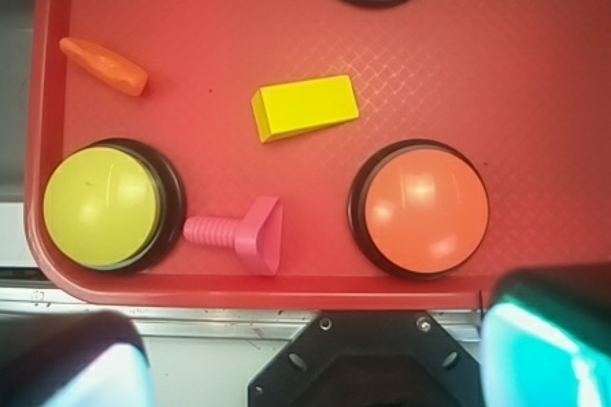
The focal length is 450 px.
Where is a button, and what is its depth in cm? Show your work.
Position in the image: (422, 208)
Opposite edges: (350, 209), (487, 209)
Span in the image = 487 - 350 = 137 px
Real span ~ 8.3 cm
Distance from the camera = focal length * real span / span in the image = 450 * 8.3 / 137 = 27.3 cm
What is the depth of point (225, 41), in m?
0.307
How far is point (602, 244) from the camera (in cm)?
30.2
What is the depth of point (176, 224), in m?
0.291
